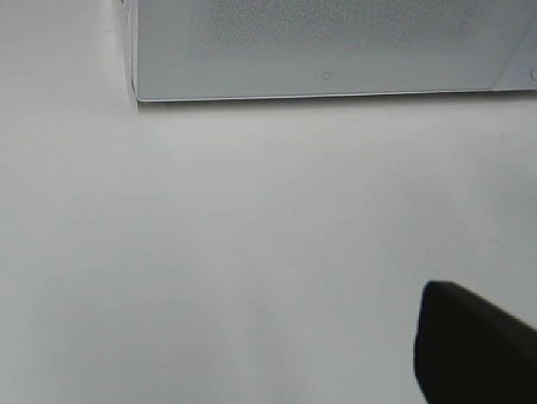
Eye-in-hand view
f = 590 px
Operator: I'm trying to aim at the microwave at pixel (250, 6) — tell me the sideways and up/down shift. Use inches. Use a full sentence.
Robot: To face the microwave at pixel (250, 6) head-on, the hand should translate 2.2 in right and 1.2 in up.
Operator: what depth is the microwave at pixel (250, 6) at
Use inches. Tell me briefly.
Robot: The depth of the microwave at pixel (250, 6) is 18.4 in.
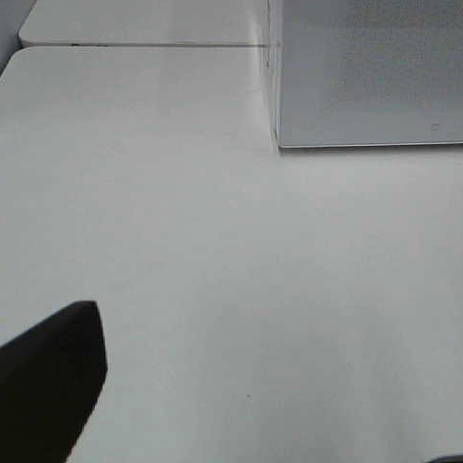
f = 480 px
Operator: I'm trying to aim at the microwave at pixel (369, 72) — tell me the sideways and up/down shift. Use inches. Use a full sentence.
Robot: To face the microwave at pixel (369, 72) head-on, the hand should translate 3.0 in right and 1.3 in up.
Operator: what depth is the microwave at pixel (369, 72) at
Use inches. Tell me briefly.
Robot: The depth of the microwave at pixel (369, 72) is 18.3 in.
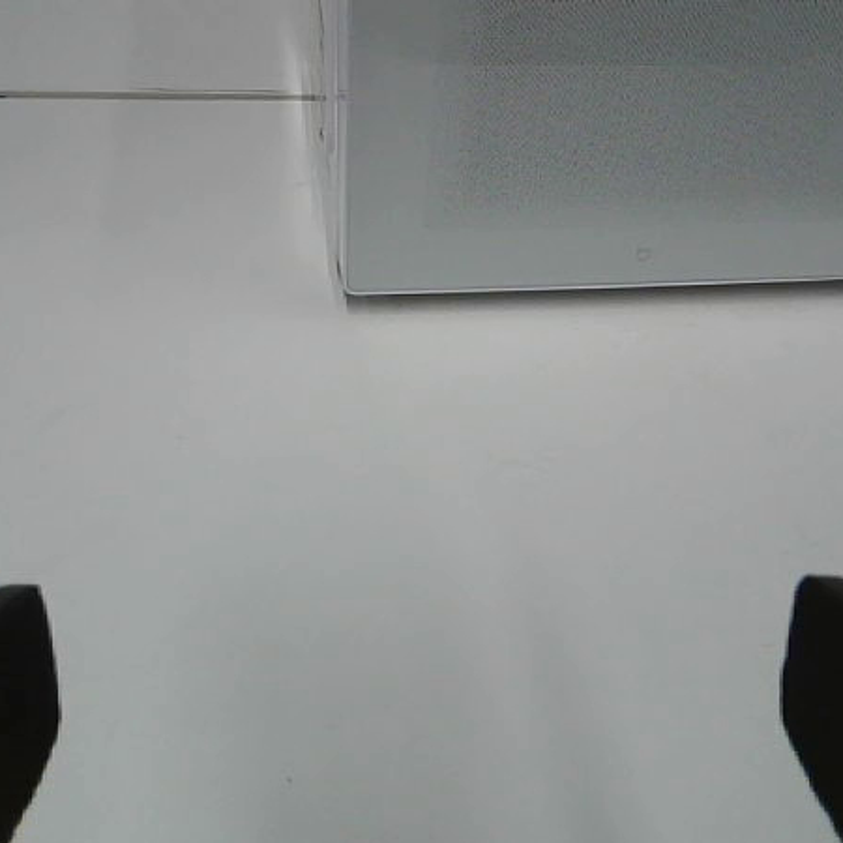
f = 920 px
Operator: I'm trying to aim at the microwave at pixel (517, 145) — tell me the sideways and up/down shift. Use inches. Use a full sentence.
Robot: To face the microwave at pixel (517, 145) head-on, the hand should translate 2.0 in right and 1.2 in up.
Operator: what depth is the microwave at pixel (517, 145) at
Use inches. Tell me briefly.
Robot: The depth of the microwave at pixel (517, 145) is 18.4 in.
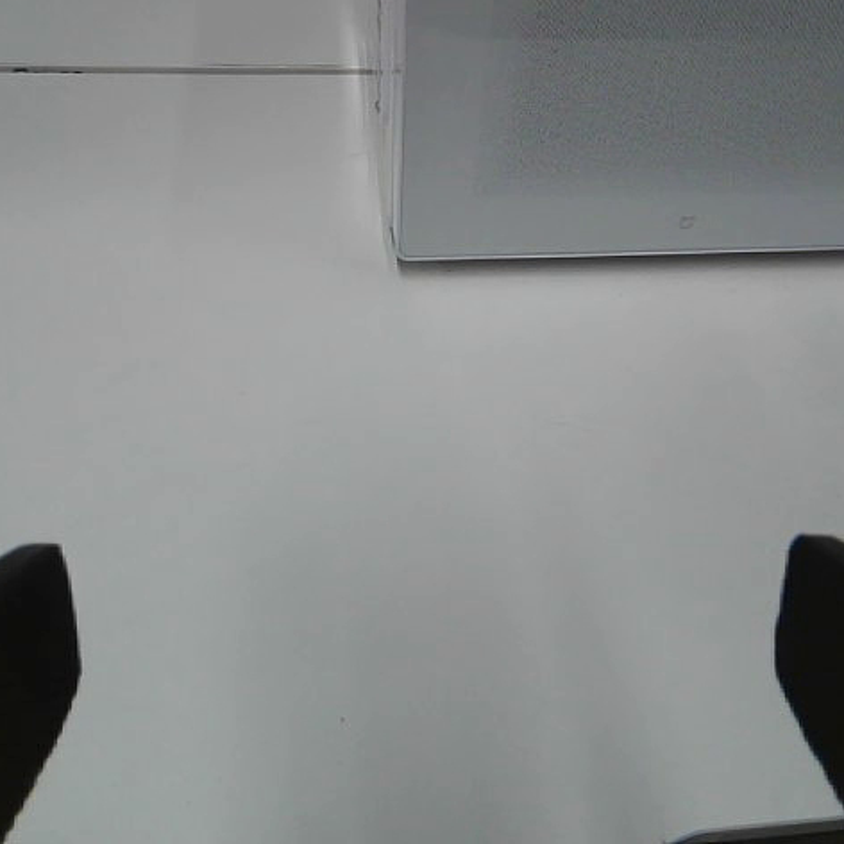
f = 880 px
Operator: I'm trying to aim at the microwave at pixel (565, 120) — tell me the sideways and up/down shift. Use inches. Use a full sentence.
Robot: To face the microwave at pixel (565, 120) head-on, the hand should translate 3.0 in right and 1.3 in up.
Operator: what depth is the microwave at pixel (565, 120) at
Use inches. Tell me briefly.
Robot: The depth of the microwave at pixel (565, 120) is 18.3 in.
